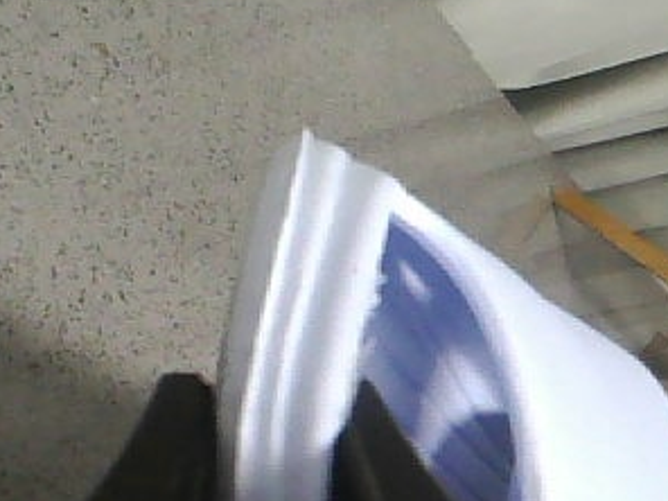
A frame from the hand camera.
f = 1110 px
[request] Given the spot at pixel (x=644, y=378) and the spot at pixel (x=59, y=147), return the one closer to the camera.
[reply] The spot at pixel (x=644, y=378)
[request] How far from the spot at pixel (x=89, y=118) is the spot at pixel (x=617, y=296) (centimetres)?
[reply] About 85.2 centimeters
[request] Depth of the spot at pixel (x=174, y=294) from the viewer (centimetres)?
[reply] About 43.5 centimeters
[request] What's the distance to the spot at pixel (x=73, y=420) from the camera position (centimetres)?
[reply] About 36.6 centimeters
